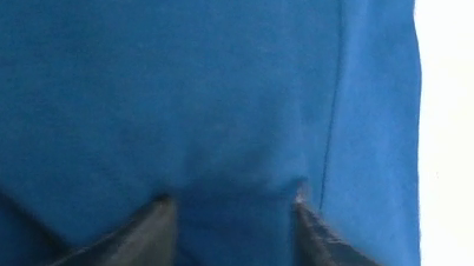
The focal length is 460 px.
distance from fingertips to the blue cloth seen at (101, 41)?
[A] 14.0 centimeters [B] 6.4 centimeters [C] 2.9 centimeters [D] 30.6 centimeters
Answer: B
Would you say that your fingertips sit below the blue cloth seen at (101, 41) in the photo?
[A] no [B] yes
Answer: B
